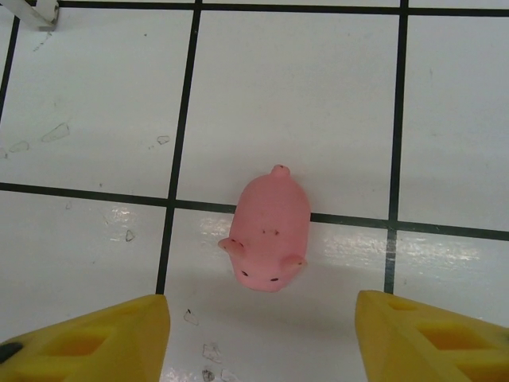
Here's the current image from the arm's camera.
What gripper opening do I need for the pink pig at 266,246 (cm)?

3.7 cm

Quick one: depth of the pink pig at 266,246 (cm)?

11.5 cm

